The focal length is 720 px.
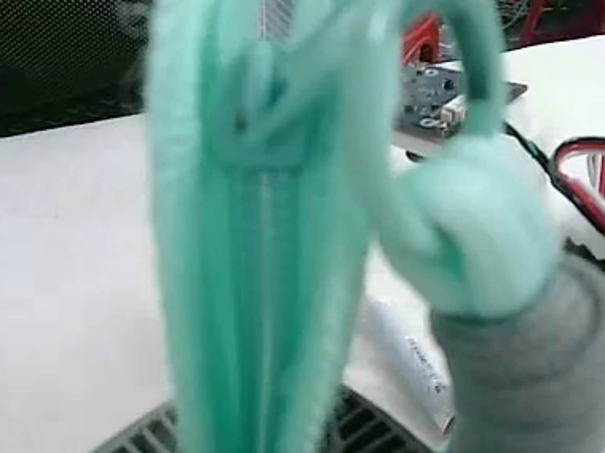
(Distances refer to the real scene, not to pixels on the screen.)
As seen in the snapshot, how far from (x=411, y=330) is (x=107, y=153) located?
0.659ft

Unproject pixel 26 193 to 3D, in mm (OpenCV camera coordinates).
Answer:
(-147, -17, 380)

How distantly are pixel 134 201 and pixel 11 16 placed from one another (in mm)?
329

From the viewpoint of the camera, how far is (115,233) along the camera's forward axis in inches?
13.87

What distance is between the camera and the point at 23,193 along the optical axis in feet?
1.25

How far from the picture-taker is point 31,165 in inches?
15.66

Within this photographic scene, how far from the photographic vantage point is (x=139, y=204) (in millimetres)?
368

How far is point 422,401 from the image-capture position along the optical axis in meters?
0.28

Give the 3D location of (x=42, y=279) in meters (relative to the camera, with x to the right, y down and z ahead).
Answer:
(-0.121, 0.025, 0.330)

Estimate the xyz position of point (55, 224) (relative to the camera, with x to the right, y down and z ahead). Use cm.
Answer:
(-12.5, -0.1, 36.0)

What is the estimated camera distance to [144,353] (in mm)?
295

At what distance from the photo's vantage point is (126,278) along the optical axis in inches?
12.93

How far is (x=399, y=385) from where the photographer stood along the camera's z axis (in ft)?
0.96

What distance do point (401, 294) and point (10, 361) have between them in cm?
17.2

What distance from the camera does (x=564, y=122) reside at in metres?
0.44
